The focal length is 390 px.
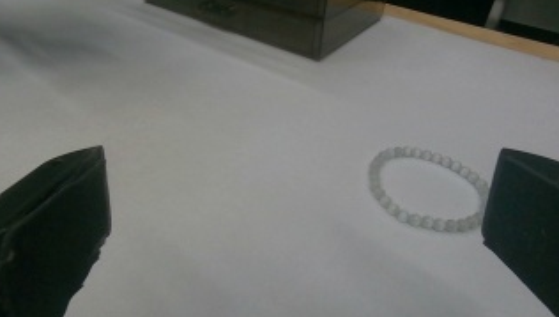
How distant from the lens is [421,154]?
0.786 feet

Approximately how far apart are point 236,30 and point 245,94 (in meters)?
0.109

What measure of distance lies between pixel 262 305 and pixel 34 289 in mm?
111

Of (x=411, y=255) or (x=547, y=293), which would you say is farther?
(x=411, y=255)

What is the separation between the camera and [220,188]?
0.208 m

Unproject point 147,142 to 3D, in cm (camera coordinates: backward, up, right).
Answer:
(-23.3, 1.0, -8.1)

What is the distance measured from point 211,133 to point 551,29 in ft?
5.320

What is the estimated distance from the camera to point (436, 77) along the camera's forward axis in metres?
0.317

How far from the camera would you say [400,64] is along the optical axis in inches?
13.01

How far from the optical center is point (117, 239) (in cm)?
17.9

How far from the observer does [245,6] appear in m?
0.340

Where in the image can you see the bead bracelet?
[428, 192]

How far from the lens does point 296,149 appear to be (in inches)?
9.31

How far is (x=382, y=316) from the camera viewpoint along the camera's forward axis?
0.527ft

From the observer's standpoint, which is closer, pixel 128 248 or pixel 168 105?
pixel 128 248

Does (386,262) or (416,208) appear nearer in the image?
(386,262)

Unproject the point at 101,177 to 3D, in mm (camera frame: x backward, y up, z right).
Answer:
(-80, -4, -38)

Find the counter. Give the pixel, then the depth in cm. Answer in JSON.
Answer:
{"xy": [236, 193], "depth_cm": 20.5}

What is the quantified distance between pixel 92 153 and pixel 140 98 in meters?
0.204
